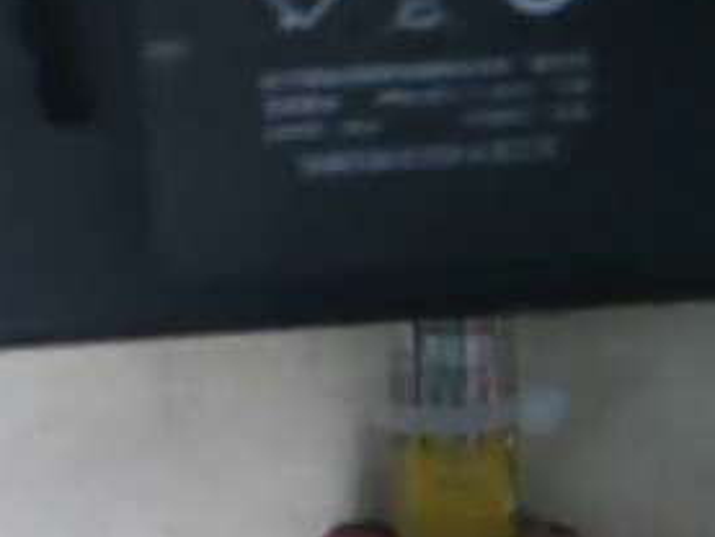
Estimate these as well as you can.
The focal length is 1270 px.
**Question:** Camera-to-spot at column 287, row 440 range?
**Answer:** about 13.1 cm

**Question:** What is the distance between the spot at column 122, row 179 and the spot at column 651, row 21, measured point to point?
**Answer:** about 4.2 cm

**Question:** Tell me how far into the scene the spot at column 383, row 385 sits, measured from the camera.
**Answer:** about 12.9 cm

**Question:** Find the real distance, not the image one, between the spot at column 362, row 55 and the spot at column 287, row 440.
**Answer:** about 4.9 cm

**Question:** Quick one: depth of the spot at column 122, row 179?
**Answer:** about 9.8 cm

